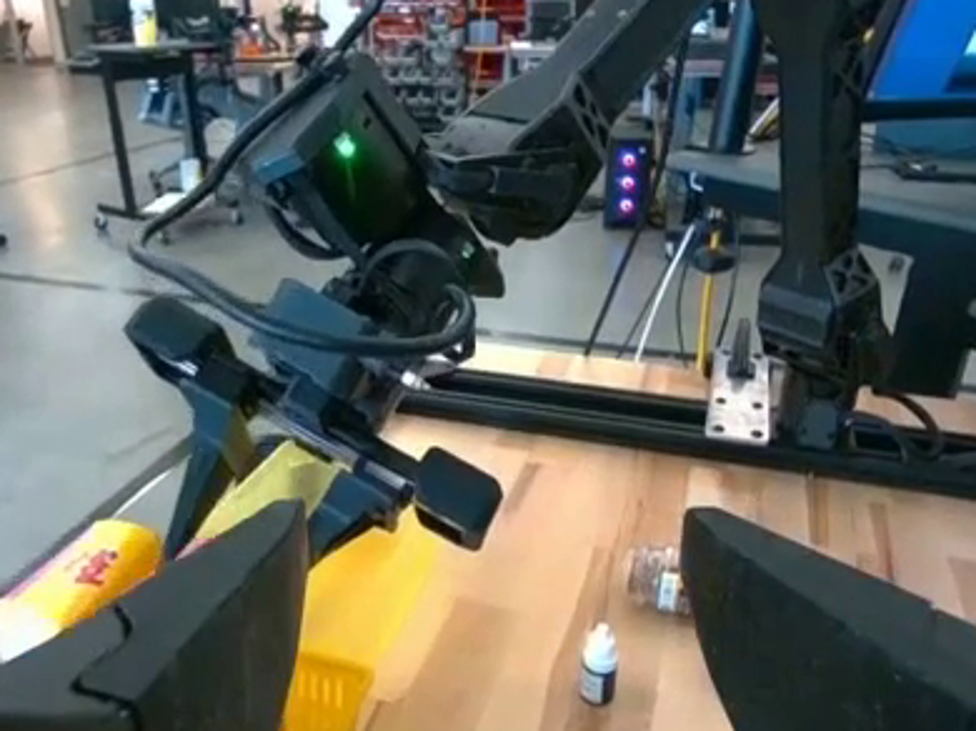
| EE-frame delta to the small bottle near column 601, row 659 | right by 9 cm, down by 23 cm and forward by 27 cm |
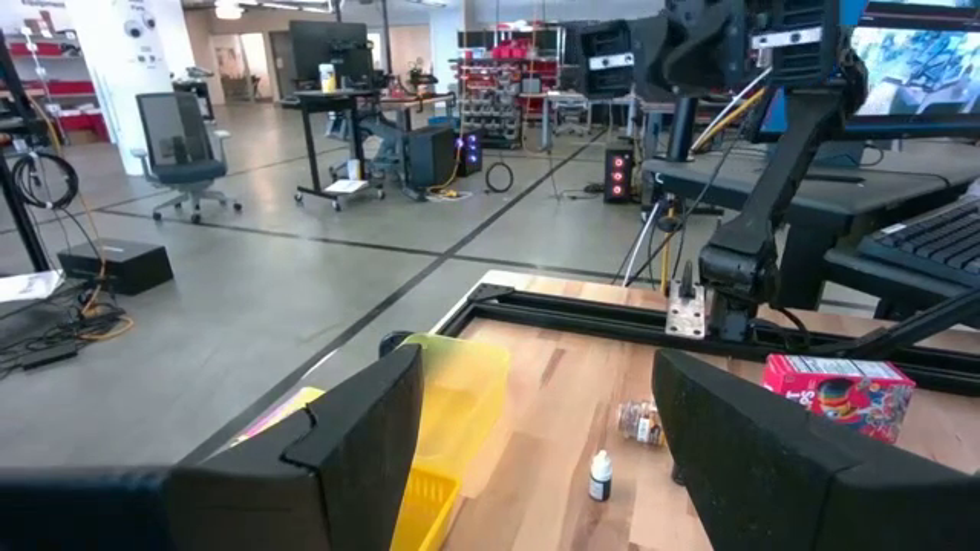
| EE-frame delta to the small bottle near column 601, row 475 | right by 8 cm, down by 25 cm and forward by 25 cm |
